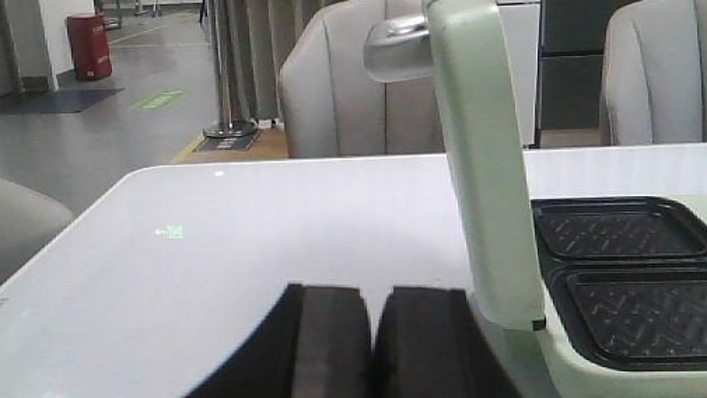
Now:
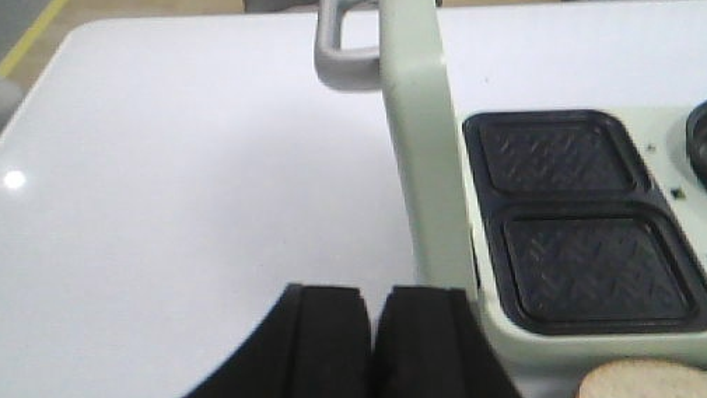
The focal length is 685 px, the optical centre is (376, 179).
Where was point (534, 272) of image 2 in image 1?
[606, 321]
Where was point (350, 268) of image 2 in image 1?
hidden
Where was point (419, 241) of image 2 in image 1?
[475, 225]
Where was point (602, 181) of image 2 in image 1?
[672, 249]
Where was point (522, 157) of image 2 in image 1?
[581, 234]
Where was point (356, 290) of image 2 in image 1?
on the gripper
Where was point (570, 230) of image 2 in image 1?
[643, 288]
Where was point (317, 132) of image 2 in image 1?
[361, 240]
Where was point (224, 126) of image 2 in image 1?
[268, 237]
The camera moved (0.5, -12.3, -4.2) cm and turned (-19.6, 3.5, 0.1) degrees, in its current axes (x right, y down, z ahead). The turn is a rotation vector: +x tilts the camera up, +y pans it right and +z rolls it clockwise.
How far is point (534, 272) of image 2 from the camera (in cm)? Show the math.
In image 1: (606, 321)
Lens distortion: small
With the camera's turn undone = (606, 321) rotated by (19.6, -3.5, -0.1) degrees = (558, 83)
Parallax in y = 83 − 272 = -189 px
Pixels from centre = 83 − 179 = -96 px
Depth = (focal length × move down − pixels from centre × move ahead) / parallax = (685 × (-12.3) − (-96) × (-4.2)) / (-189) = (-8425.5 − 403.2) / (-189) = -8828.7 / (-189) = 46.7 cm
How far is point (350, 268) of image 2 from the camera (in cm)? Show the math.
In image 1: hidden, so can't triangulate
Estimated depth ≈ 55.0 cm
